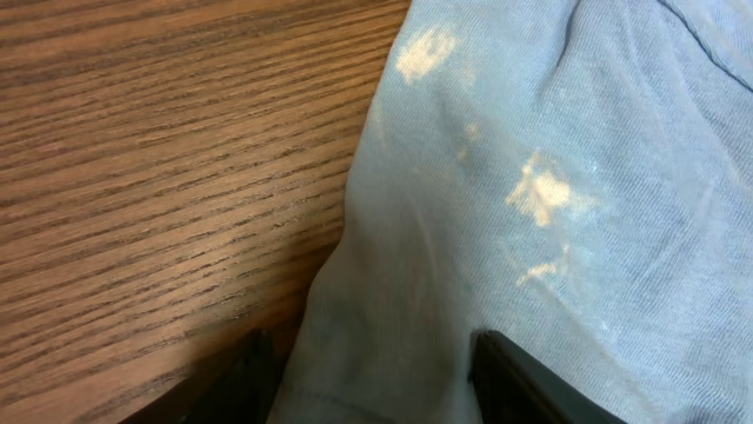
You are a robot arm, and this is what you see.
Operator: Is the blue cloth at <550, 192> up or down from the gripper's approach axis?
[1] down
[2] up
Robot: [2] up
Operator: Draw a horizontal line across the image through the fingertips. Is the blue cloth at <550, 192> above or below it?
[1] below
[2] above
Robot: [2] above
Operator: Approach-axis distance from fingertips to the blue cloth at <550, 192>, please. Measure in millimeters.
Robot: 28 millimeters
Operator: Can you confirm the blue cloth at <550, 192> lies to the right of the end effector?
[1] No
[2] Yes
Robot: [2] Yes
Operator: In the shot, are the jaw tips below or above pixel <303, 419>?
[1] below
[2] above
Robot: [2] above
